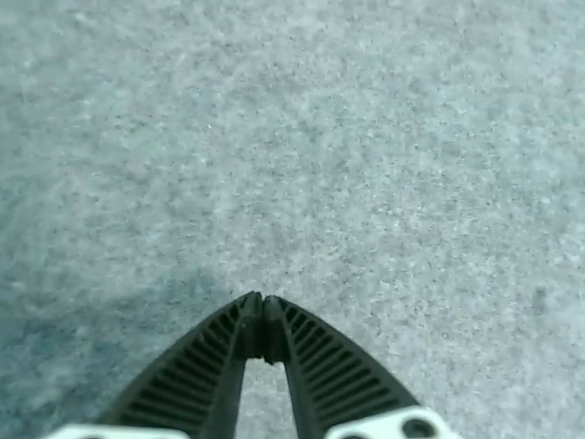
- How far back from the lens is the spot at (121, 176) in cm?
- The spot at (121, 176) sits about 15.2 centimetres away.
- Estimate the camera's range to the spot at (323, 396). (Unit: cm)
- The camera is 8.3 centimetres from the spot at (323, 396).
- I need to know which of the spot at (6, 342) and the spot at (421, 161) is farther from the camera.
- It would be the spot at (421, 161).
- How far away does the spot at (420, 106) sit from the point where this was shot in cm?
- Estimated at 18.8 centimetres.
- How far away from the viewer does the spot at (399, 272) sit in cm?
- Its depth is about 16.4 centimetres.
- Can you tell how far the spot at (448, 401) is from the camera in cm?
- 15.5 centimetres or so.
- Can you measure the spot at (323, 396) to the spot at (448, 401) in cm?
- Approximately 9.4 centimetres.
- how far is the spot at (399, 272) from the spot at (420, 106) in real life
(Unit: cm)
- About 7.7 centimetres, straight-line.
